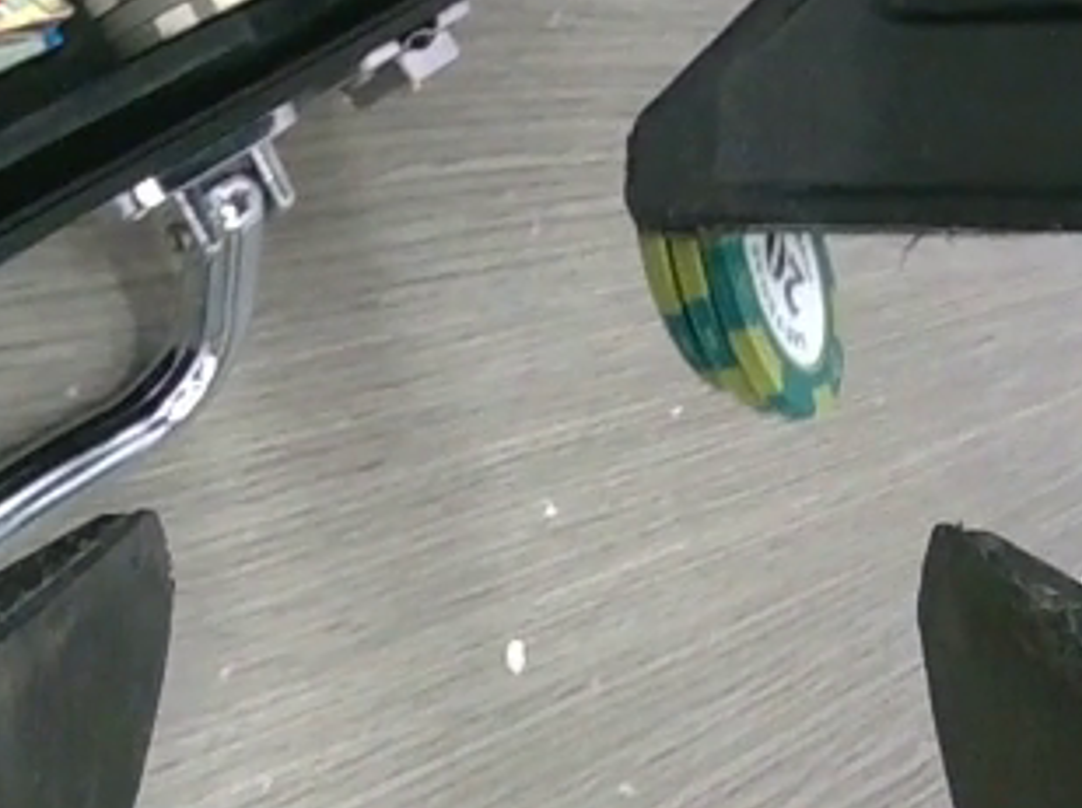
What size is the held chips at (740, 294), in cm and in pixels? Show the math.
True size ≈ 2.0 cm
Endpoints: (740, 232), (740, 400)
Size in the image = 400 − 232 = 168 px
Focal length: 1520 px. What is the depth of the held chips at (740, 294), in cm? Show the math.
Depth = focal length × true size / size in the image = 1520 × 2.0 / 168 = 18.1 cm
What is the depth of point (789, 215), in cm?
16.9
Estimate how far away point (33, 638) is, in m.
0.11
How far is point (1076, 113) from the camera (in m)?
0.16
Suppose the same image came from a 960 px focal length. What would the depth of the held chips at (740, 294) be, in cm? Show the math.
Depth = focal length × true size / size in the image = 960 × 2.0 / 168 = 11.4 cm
